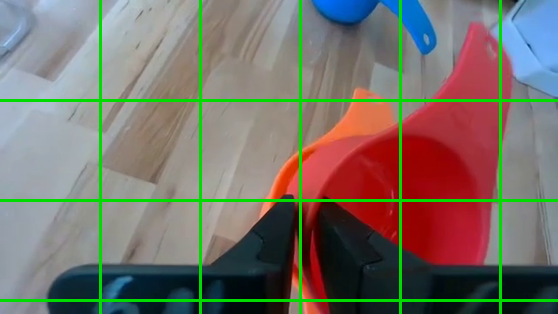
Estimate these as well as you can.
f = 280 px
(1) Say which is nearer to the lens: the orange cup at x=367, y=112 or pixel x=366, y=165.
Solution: Pixel x=366, y=165
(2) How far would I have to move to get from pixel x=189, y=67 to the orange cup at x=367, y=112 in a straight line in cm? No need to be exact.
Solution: 14 centimeters
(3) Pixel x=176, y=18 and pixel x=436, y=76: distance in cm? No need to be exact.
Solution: 25 centimeters
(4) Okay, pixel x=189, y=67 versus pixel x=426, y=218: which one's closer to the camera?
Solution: Pixel x=426, y=218
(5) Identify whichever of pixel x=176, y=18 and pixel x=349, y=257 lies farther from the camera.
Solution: Pixel x=176, y=18
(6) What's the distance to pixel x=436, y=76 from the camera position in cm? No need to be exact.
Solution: 28 centimeters
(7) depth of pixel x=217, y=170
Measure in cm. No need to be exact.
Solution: 19 centimeters
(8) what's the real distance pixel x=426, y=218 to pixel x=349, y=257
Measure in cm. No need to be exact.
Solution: 8 centimeters
